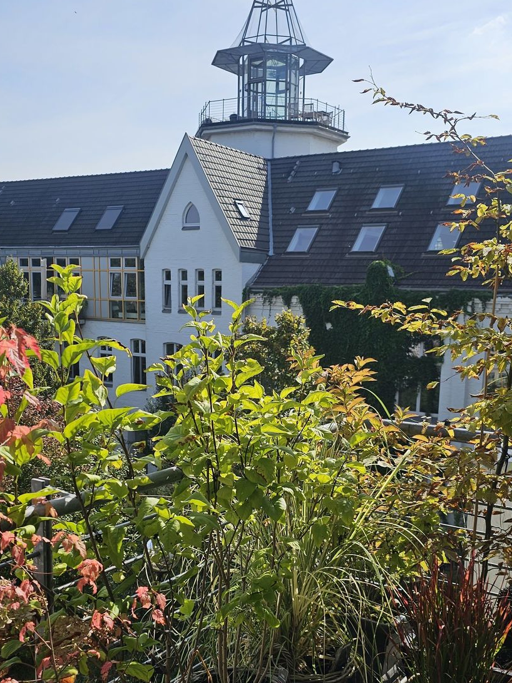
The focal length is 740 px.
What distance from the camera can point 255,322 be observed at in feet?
12.0

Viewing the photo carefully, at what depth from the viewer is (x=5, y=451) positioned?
1636 millimetres

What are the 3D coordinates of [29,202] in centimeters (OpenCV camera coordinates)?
(-797, -480, 2708)

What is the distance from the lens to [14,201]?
27.7m

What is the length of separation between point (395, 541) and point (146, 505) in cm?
122

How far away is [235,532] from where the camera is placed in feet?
7.61

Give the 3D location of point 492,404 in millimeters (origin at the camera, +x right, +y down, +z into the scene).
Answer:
(783, 208, 2425)

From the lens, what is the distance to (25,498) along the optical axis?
1754 mm

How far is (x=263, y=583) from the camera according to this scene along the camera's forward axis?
210 centimetres

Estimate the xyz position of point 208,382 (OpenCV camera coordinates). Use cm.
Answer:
(-13, 12, 210)

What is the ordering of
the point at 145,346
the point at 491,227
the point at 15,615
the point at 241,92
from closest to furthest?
the point at 15,615 → the point at 491,227 → the point at 145,346 → the point at 241,92

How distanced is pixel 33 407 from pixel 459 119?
7261 mm

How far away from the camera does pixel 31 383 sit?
156cm

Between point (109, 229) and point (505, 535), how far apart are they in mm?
22282

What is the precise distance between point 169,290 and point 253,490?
1947 centimetres

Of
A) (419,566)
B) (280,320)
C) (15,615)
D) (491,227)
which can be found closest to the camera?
(15,615)

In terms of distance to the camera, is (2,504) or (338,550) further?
(338,550)

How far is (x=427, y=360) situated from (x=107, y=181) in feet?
45.1

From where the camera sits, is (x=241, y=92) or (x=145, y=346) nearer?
(x=145, y=346)

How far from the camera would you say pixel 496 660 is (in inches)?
101

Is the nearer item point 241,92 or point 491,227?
point 491,227

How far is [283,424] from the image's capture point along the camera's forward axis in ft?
7.68

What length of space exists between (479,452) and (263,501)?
38.7 inches
